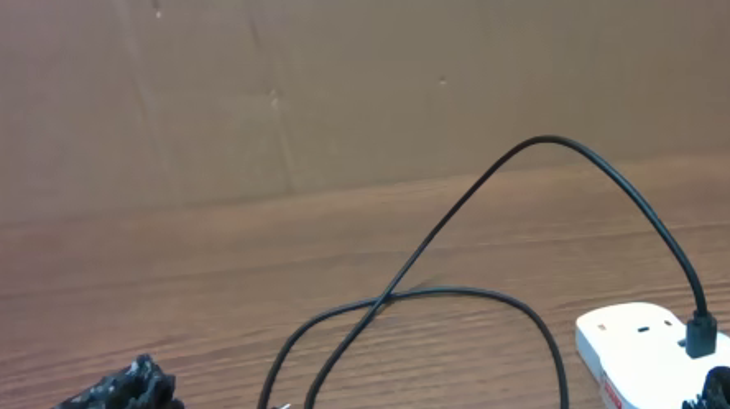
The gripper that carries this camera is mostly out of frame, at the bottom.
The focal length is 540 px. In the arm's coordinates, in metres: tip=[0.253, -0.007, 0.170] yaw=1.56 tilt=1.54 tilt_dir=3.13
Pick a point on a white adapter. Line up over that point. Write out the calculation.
White adapter: pixel (650, 376)
Going straight down, the gripper lands: below the picture
Gap right in the picture ≈ 0.088 m
Gap up in the picture ≈ 0.123 m
Picture right, in the arm's axes = (cos(yaw), sin(yaw)) = (cos(1.56), sin(1.56)) = (0.011, 1.000)
Picture up, in the arm's axes = (-sin(yaw), cos(yaw)) = (-1.000, 0.011)
Move = gap right * picture right + gap up * picture up = 0.088 * (0.011, 1.000) + 0.123 * (-1.000, 0.011) = (-0.122, 0.089) m
Target = tip + move = (0.253, -0.007) + (-0.122, 0.089) = (0.131, 0.082) m
Distance to move = sqrt((-0.122)^2 + 0.089^2) = 0.151 m
Lined up before the move (within 0.02 m)? 0.151 >= 0.02, so no
